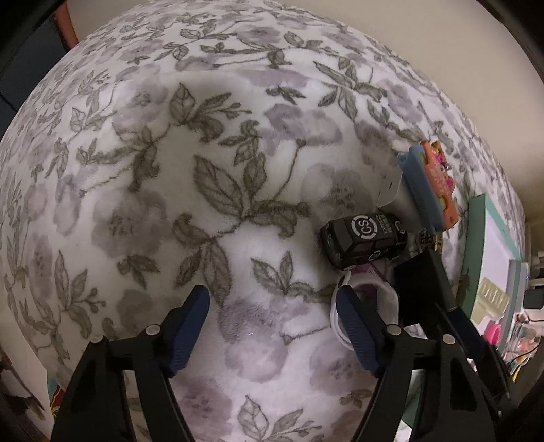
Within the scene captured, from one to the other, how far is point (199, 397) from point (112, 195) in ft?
0.563

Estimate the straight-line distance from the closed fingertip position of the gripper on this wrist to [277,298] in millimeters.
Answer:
12

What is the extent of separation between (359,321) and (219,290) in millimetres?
89

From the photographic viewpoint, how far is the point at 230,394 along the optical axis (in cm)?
12.0

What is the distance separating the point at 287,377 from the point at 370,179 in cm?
17.3

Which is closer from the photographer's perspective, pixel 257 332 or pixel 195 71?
pixel 257 332

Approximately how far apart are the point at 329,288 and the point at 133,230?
14.9cm

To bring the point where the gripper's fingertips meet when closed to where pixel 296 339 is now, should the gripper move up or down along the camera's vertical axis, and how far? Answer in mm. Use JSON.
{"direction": "down", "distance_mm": 40}

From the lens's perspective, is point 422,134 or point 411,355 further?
point 422,134

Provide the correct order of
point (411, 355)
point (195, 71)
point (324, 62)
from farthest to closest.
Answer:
point (324, 62)
point (195, 71)
point (411, 355)

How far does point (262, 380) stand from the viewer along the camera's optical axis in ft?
0.411

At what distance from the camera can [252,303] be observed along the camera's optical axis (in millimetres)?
134

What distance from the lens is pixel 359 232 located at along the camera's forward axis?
0.120 m

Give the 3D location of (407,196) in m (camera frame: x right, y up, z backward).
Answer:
(0.103, 0.028, -0.133)

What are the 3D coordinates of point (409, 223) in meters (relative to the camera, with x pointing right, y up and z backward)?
(0.112, 0.008, -0.142)

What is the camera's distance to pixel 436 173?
0.119 meters

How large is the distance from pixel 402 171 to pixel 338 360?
154mm

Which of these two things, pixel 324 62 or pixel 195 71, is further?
pixel 324 62

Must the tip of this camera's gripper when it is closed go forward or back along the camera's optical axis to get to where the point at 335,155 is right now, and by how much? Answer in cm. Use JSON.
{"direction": "forward", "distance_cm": 3.0}

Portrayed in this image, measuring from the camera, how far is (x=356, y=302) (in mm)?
95

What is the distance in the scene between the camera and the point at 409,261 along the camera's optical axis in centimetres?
13.4

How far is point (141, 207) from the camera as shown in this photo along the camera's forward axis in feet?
0.436

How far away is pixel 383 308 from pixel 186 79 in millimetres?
261

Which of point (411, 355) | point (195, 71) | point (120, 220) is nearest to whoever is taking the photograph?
point (411, 355)

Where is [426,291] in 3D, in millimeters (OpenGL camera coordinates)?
(108, -41, -113)

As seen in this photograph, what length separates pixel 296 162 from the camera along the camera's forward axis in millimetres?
154

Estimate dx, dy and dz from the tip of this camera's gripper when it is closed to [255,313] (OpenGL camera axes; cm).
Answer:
(-1.0, -1.9, -0.3)
